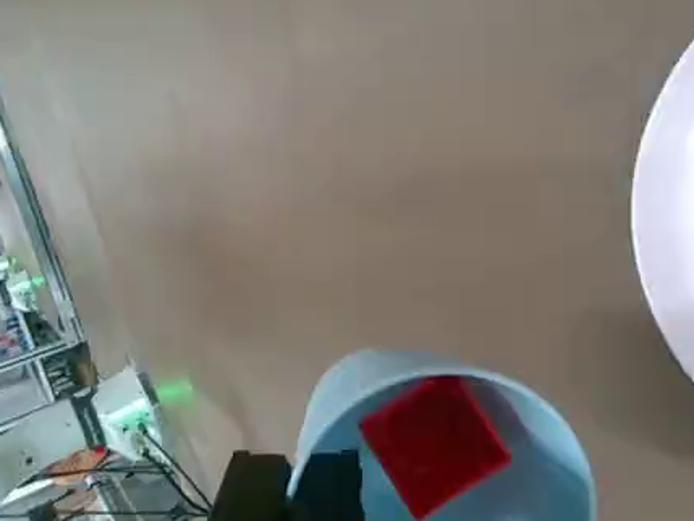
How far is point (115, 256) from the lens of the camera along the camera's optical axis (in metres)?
1.138

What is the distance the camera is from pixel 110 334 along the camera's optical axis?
4.895 ft

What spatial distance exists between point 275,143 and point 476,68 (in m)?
0.223

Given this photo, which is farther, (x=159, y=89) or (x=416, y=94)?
(x=159, y=89)

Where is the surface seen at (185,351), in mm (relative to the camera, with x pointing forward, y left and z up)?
(939, 245, -139)

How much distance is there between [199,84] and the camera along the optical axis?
581 mm

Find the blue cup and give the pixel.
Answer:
[539, 515]

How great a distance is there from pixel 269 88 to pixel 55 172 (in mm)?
1108

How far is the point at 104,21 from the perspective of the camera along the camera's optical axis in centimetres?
75.7

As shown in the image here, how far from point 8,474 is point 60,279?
1315mm

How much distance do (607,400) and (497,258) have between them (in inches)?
3.46

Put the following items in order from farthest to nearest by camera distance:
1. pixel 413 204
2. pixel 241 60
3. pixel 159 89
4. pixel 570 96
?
pixel 159 89
pixel 241 60
pixel 413 204
pixel 570 96

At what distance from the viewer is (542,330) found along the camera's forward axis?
318 millimetres

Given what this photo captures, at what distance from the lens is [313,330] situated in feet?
1.779

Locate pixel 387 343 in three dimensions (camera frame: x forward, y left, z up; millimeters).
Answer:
(449, -29, -60)

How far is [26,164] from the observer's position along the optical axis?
5.713ft

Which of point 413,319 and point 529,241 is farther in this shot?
point 413,319

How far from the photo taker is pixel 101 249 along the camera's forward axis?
4.053 ft
